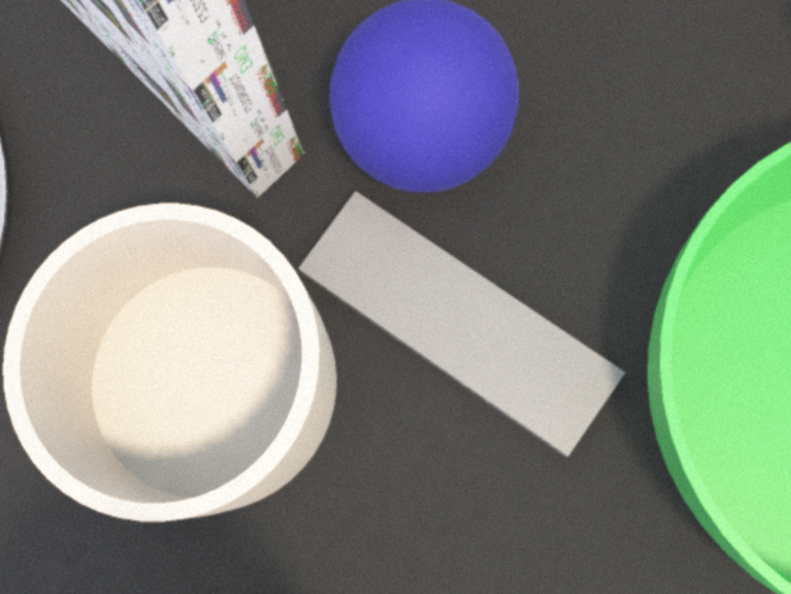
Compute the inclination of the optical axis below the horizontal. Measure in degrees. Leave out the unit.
78
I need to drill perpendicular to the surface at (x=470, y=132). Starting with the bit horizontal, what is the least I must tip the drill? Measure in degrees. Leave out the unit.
37
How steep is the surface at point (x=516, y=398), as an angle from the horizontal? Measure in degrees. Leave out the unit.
0
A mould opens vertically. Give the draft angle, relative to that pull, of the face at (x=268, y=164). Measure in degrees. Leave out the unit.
0
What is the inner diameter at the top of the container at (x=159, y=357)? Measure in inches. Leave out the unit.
3.0
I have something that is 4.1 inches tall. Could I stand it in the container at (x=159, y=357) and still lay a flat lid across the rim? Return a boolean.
false
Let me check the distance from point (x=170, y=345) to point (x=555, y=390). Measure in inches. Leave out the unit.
4.8
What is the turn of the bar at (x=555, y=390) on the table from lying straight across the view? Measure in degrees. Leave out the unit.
35
